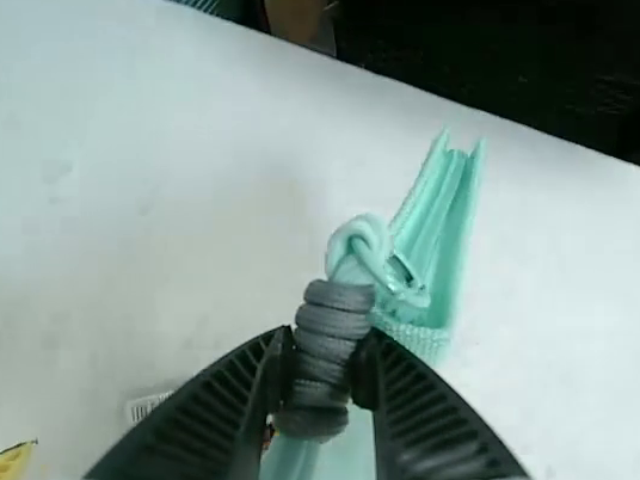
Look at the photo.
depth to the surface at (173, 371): 360 millimetres
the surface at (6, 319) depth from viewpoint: 373 millimetres
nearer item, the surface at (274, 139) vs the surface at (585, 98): The surface at (274, 139)
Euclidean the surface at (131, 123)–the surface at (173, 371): 214 millimetres
